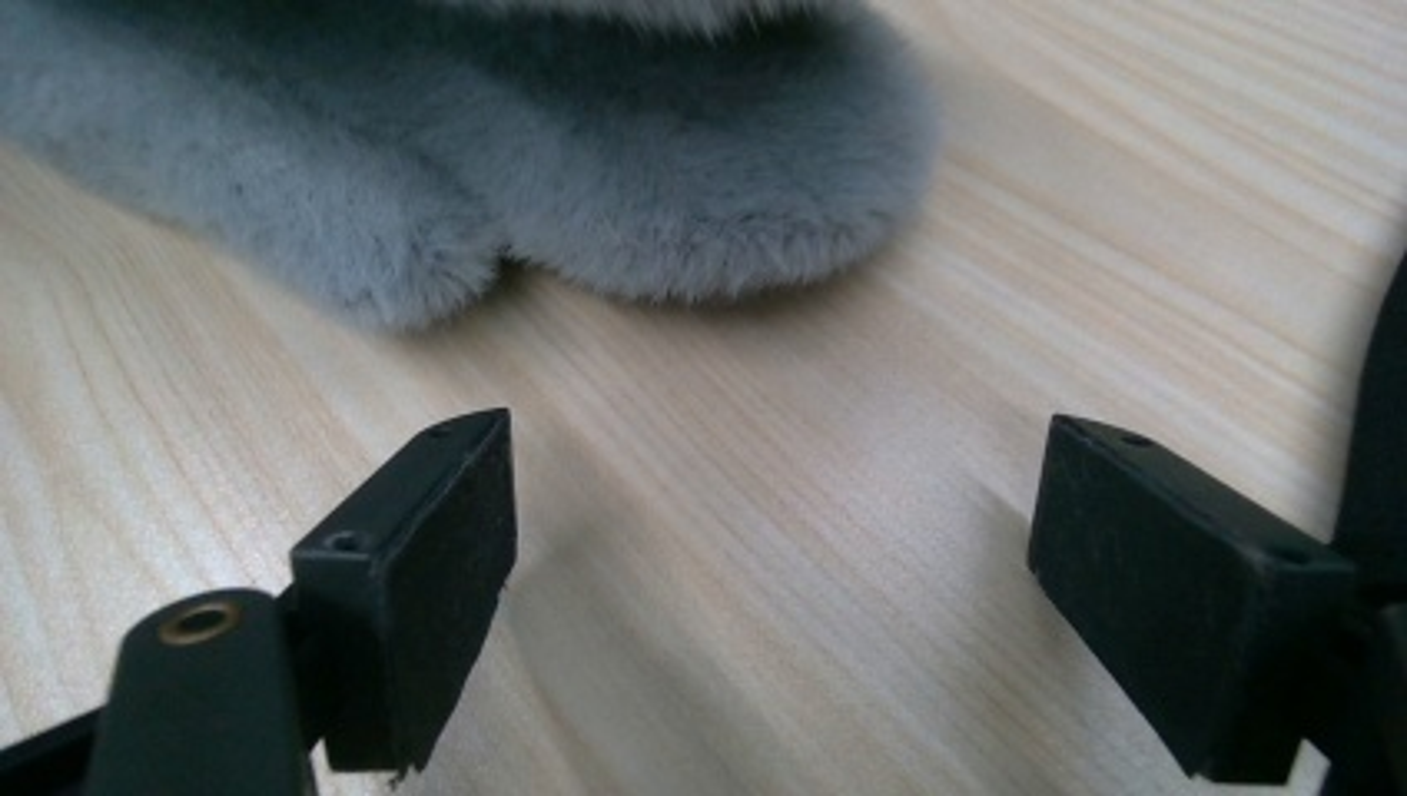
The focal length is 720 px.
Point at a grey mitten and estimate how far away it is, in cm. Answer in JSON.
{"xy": [396, 140], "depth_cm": 13.0}
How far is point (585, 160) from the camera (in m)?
0.123
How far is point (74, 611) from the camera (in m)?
0.108
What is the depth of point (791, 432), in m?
0.117
